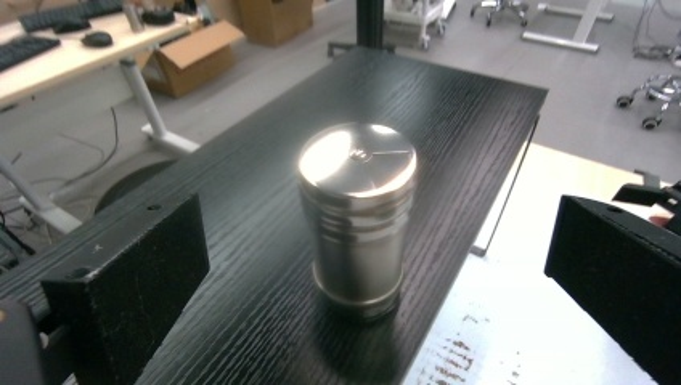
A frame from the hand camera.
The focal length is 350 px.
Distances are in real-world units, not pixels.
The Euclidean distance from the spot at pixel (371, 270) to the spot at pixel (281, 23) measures 272.9 cm.
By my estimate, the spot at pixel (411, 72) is 33.5 cm from the camera.
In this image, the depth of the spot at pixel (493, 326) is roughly 37.3 cm.
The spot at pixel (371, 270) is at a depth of 13.3 cm.
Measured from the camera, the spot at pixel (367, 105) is 29.5 cm away.
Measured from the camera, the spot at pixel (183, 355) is 15.1 cm away.
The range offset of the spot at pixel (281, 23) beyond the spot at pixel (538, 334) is 214.8 cm.
